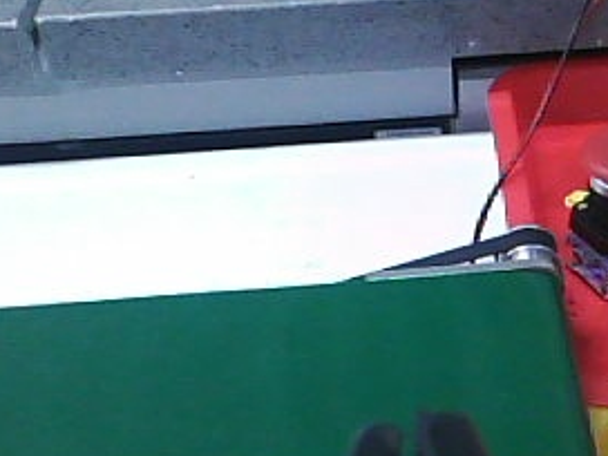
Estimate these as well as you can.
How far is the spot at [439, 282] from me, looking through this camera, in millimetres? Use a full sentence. The spot at [439, 282] appears at a camera distance of 438 millimetres.
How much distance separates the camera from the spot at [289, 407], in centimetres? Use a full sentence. From the viewpoint of this photo, the spot at [289, 407] is 40.4 centimetres away.
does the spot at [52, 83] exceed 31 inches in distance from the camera no
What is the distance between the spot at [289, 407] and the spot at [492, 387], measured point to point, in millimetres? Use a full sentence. As the crow flies, the spot at [289, 407] to the spot at [492, 387] is 75 millimetres.
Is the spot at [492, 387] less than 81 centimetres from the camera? yes
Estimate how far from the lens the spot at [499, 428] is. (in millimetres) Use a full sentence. The distance from the camera to the spot at [499, 428] is 380 millimetres.
